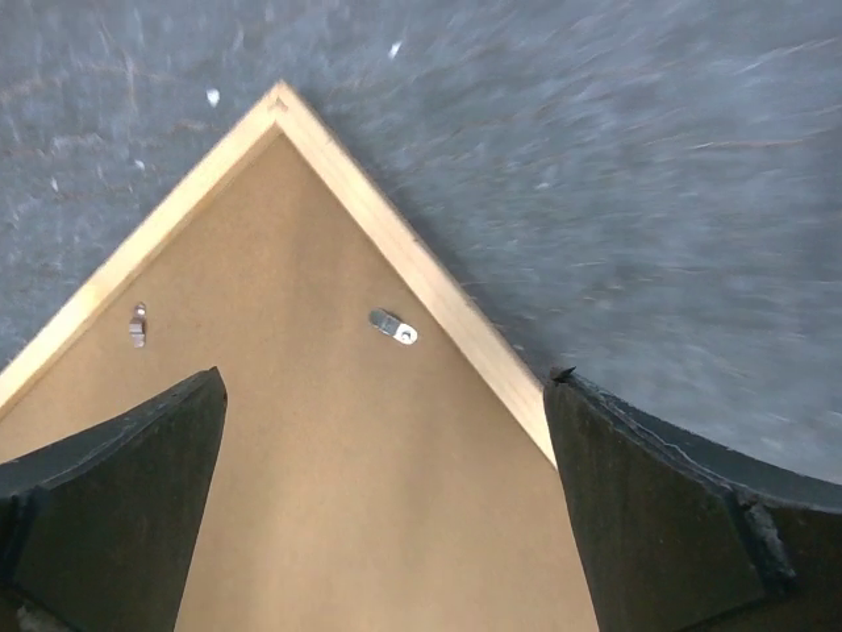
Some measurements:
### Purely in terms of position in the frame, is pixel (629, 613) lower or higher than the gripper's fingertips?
Lower.

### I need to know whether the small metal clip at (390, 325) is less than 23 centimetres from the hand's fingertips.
Yes.

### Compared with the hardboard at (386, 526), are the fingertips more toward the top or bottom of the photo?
Top.

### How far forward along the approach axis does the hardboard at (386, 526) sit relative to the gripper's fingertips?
10 millimetres.

